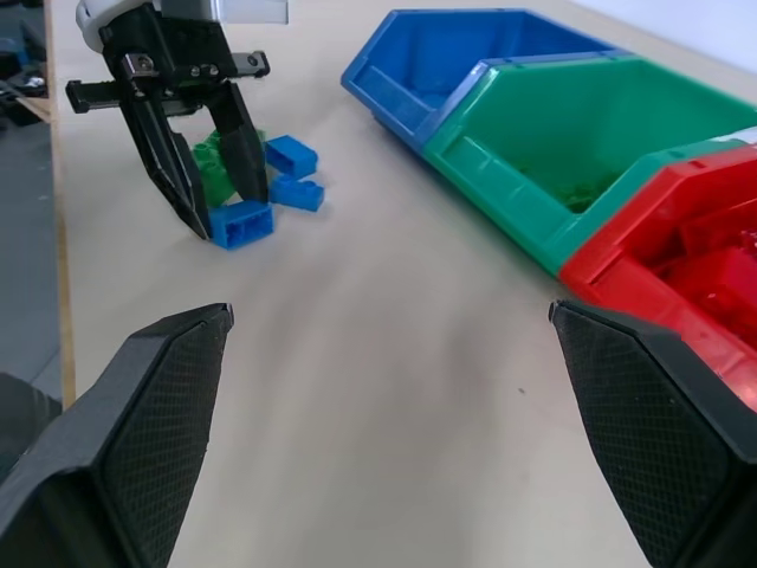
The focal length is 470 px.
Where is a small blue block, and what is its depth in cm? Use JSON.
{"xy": [243, 224], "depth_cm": 24.1}
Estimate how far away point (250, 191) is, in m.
0.260
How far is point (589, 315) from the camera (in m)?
0.086
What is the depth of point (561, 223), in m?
0.222
